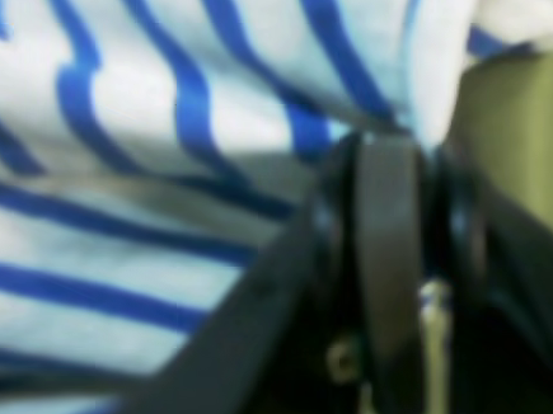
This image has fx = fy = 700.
Input: Pick the nearer of the t-shirt at (117, 74) and point (524, 319).
Output: Point (524, 319)
Input: I need the depth offset of point (87, 114) relative to point (191, 361), please.
Output: 0.066 m
Input: Find the depth of point (155, 291).
Output: 0.155 m
